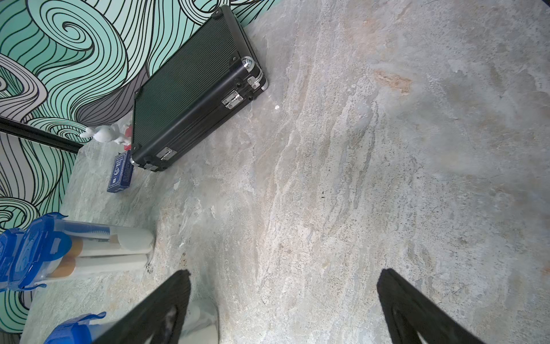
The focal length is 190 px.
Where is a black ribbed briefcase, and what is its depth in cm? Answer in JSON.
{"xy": [210, 78], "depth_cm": 33.3}
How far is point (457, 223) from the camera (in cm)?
18.9
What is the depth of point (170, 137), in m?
0.366
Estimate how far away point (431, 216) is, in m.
0.199
